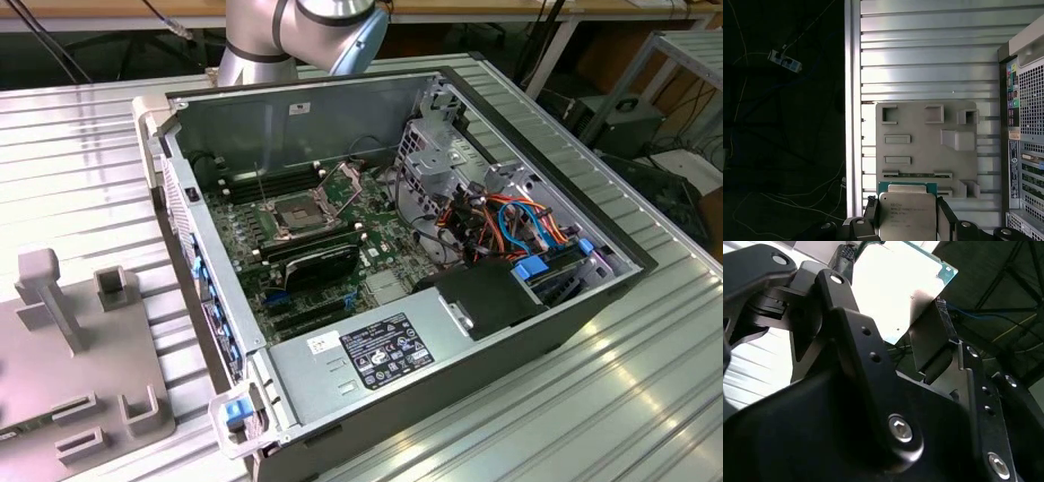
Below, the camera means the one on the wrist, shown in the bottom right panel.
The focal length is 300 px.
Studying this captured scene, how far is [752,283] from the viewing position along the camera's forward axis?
0.287 feet

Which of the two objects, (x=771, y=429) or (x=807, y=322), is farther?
(x=807, y=322)

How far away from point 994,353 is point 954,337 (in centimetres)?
156.7

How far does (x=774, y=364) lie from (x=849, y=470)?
0.522 metres

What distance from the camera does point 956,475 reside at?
79 mm

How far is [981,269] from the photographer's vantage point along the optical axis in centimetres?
130.9

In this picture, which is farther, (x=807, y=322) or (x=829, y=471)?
(x=807, y=322)

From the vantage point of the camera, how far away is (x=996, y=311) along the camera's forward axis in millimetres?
1246

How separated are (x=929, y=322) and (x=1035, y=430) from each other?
0.068 m

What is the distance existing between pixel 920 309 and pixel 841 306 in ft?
0.222

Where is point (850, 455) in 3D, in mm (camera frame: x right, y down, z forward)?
(-7, 21, 67)

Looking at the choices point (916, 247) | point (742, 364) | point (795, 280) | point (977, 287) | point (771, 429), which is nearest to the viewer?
point (771, 429)

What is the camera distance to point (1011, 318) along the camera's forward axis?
1498 mm

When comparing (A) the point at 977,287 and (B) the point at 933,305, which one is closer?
(B) the point at 933,305

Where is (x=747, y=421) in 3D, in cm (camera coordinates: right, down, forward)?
(-2.8, 1.2, 6.0)

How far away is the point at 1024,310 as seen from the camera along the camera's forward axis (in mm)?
1127

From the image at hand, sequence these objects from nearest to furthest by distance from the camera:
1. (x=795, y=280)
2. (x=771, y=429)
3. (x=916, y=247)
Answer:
(x=771, y=429)
(x=795, y=280)
(x=916, y=247)

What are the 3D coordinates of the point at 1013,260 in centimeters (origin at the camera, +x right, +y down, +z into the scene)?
(56.2, -43.7, 129.7)

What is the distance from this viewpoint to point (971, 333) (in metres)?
1.520

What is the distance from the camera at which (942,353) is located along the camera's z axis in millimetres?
140

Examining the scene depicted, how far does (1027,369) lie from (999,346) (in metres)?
0.283

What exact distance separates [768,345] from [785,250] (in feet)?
0.594

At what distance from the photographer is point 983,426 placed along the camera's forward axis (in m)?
0.089
